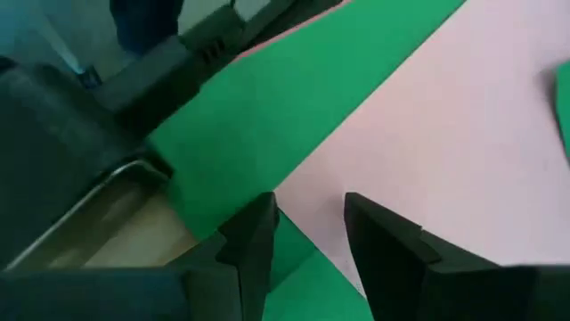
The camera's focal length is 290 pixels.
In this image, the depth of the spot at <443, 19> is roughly 13.4cm.
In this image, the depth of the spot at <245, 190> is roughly 10.4cm.
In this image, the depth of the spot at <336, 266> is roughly 11.1cm.
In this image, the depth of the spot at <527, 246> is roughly 13.4cm.
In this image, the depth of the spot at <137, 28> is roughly 9.8cm.
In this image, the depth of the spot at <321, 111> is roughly 11.3cm.
